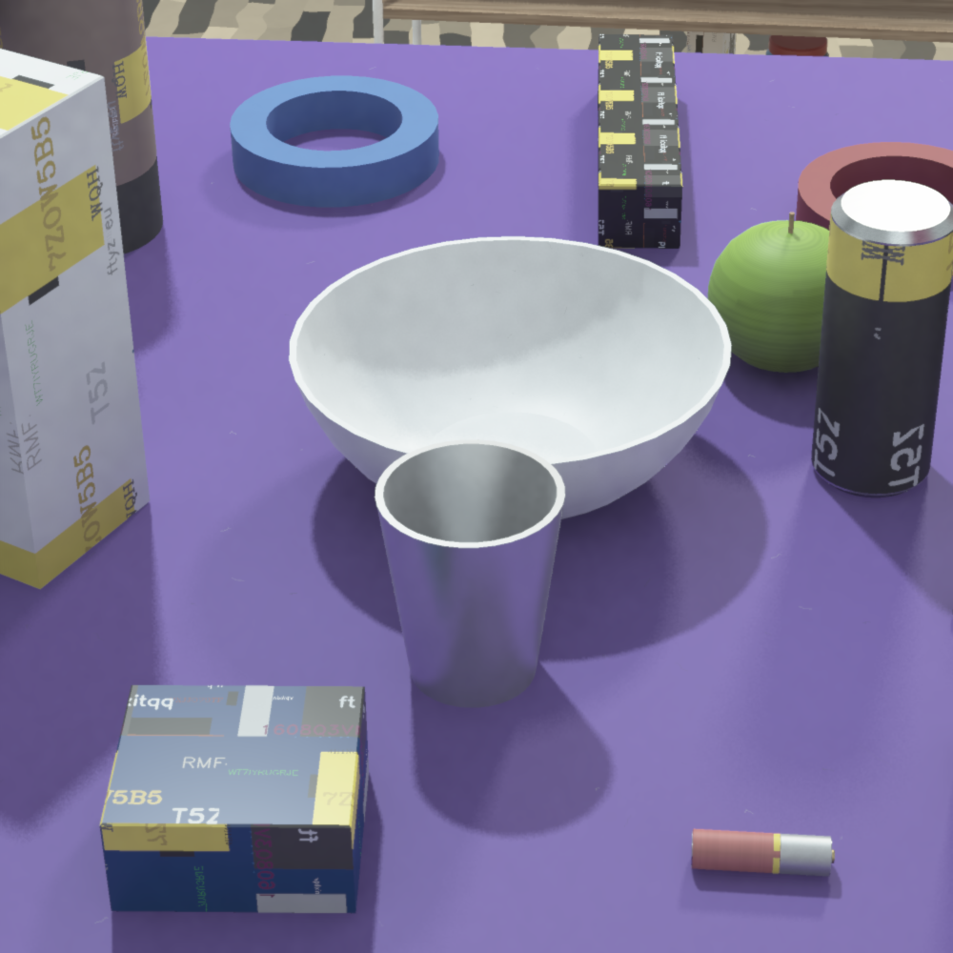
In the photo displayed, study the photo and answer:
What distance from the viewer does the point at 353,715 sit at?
878mm

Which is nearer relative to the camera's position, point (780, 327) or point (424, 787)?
point (424, 787)

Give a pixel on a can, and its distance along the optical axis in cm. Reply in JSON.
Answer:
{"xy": [882, 337], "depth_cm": 101.1}

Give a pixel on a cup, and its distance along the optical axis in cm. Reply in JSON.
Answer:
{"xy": [471, 586], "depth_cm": 90.2}

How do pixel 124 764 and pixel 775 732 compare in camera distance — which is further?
pixel 775 732

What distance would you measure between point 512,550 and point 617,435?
211 mm

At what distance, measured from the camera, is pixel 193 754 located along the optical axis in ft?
2.82

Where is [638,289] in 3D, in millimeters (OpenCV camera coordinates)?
(75, -87, 1111)

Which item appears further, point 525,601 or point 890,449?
point 890,449

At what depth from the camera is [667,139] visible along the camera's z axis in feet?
4.18

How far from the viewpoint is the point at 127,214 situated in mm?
1244

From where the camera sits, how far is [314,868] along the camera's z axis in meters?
0.84

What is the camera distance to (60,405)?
0.99m

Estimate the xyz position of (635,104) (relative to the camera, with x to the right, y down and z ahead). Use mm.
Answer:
(87, -204, 1310)

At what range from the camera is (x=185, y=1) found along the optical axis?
141.62 inches

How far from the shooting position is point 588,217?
1282 mm

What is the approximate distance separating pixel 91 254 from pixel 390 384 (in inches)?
7.19

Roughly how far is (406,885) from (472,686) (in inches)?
4.00

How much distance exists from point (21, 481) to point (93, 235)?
0.10 m
